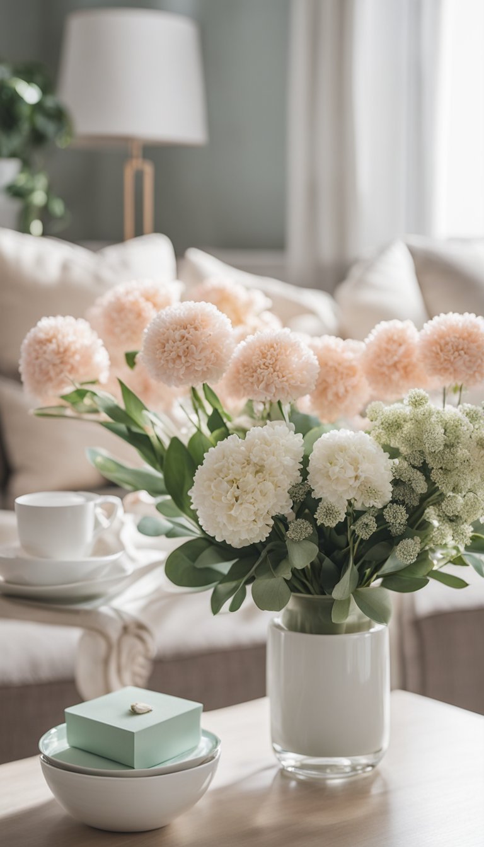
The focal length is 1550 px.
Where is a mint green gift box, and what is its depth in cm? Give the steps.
Pixel: (134, 729)
Edges: (66, 726), (200, 729)
Span in pixels = √((200 − 66)² + (729 − 726)²) = 134 px
True span ≈ 13.0 cm
Distance = focal length × true span ÷ span in pixels = 1550 × 13.0 ÷ 134 = 150.4 cm
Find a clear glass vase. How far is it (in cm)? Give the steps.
Pixel: (328, 689)
Edges: (316, 596), (336, 777)
Span in pixels = √((336 − 316)² + (777 − 596)²) = 182 px
True span ≈ 18.6 cm
Distance = focal length × true span ÷ span in pixels = 1550 × 18.6 ÷ 182 = 158.4 cm
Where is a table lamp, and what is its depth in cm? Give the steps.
Pixel: (133, 88)
Edges: (120, 9), (152, 230)
Span in pixels = √((152 − 120)² + (230 − 9)²) = 223 px
True span ≈ 59.9 cm
Distance = focal length × true span ÷ span in pixels = 1550 × 59.9 ÷ 223 = 416.3 cm
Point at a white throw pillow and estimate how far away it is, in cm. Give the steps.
Pixel: (280, 293)
Edges: (184, 259), (338, 322)
Span in pixels = √((338 − 184)² + (322 − 259)²) = 166 px
True span ≈ 33.6 cm
Distance = focal length × true span ÷ span in pixels = 1550 × 33.6 ÷ 166 = 313.7 cm
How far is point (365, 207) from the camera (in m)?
4.205
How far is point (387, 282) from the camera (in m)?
3.155
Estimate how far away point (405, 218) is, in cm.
417.4
